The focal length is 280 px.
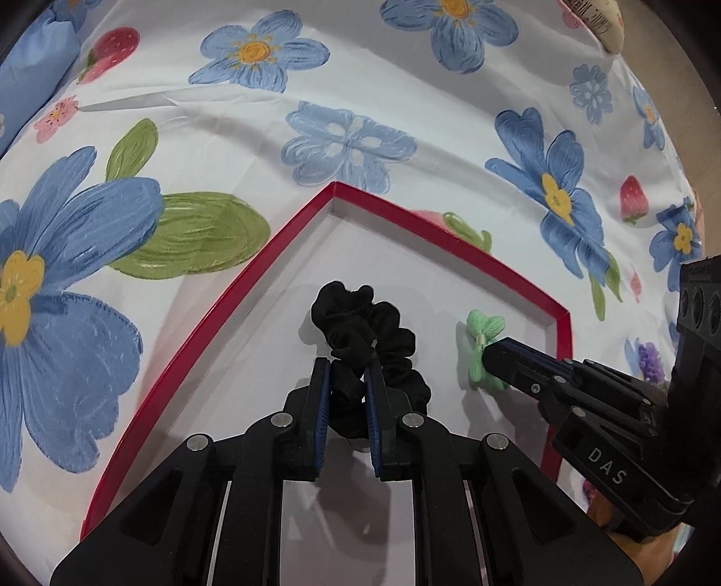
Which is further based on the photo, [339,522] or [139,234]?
[139,234]

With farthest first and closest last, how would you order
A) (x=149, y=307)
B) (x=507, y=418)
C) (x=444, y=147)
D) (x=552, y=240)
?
(x=552, y=240) → (x=444, y=147) → (x=507, y=418) → (x=149, y=307)

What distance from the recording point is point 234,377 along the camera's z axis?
0.431 ft

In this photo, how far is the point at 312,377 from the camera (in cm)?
10.3

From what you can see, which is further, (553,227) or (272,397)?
(553,227)

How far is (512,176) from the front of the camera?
0.272 m

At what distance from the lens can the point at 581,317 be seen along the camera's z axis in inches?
8.39

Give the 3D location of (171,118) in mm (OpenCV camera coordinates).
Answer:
(-160, -161, 175)

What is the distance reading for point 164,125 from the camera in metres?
0.174

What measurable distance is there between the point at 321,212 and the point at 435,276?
0.093m

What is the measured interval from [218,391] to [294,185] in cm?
15.6

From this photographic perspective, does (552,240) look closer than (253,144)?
No

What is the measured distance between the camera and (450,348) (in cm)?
16.7

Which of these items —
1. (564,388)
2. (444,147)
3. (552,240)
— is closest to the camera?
(564,388)

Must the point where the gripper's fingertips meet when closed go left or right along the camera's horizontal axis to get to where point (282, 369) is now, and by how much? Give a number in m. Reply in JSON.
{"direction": "left", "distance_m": 0.034}

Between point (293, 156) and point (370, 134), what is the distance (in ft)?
0.234

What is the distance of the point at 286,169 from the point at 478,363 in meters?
0.195

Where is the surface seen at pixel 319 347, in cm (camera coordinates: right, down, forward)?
(-1.6, 2.8, 15.2)

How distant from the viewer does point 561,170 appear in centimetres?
30.6

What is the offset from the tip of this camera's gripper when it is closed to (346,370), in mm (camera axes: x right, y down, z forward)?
(0, -1, -7)

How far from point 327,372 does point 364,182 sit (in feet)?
0.535

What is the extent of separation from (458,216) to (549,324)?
0.399 ft

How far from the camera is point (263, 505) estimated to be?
0.151ft

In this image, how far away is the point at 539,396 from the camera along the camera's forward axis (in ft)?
0.350

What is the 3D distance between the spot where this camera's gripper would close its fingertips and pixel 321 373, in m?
0.026

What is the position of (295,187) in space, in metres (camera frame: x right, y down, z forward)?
(-0.040, -0.084, 0.200)

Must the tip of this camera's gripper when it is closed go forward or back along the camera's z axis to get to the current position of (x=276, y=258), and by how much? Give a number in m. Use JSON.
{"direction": "forward", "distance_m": 0.029}
